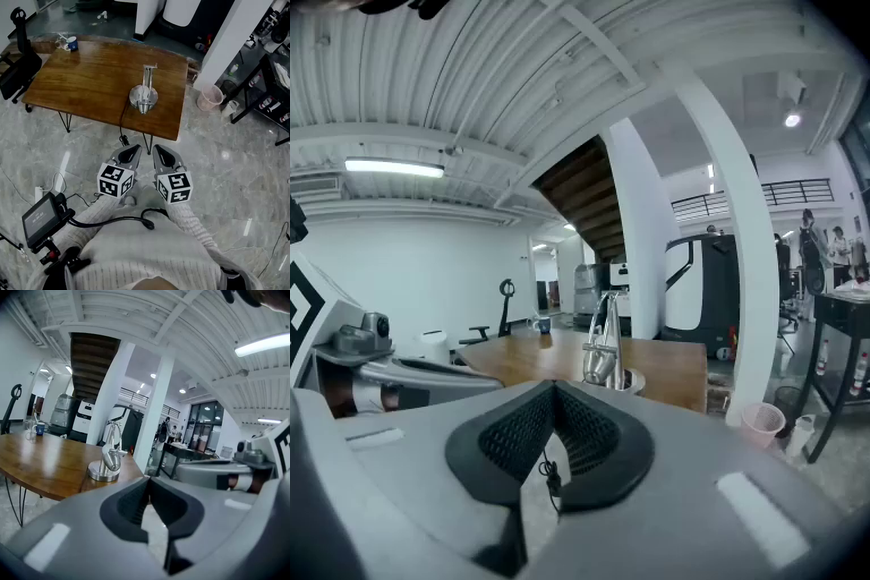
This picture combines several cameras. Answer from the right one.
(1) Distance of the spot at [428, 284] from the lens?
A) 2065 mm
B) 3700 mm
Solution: A
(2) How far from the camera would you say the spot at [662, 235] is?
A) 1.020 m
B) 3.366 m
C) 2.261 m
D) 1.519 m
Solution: C
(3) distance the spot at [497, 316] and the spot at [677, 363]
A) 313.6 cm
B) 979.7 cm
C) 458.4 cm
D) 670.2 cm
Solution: A
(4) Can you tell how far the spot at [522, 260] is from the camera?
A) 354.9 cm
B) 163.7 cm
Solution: A
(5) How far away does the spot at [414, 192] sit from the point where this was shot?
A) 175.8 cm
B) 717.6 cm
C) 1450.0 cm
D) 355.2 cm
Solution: A
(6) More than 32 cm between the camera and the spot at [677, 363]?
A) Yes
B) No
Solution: A
